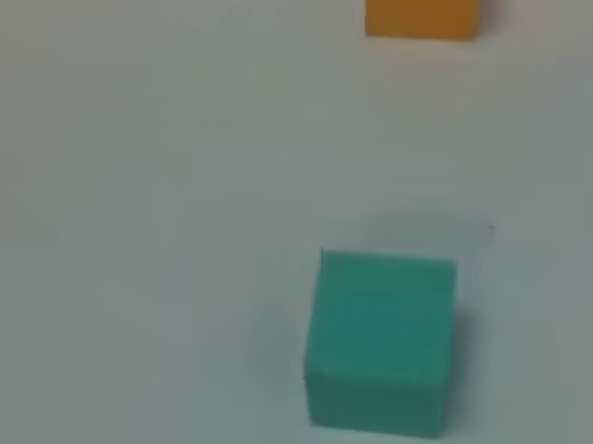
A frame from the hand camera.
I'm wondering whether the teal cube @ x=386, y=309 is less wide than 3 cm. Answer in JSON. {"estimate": false}
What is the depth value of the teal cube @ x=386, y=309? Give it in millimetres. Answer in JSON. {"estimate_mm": 350}
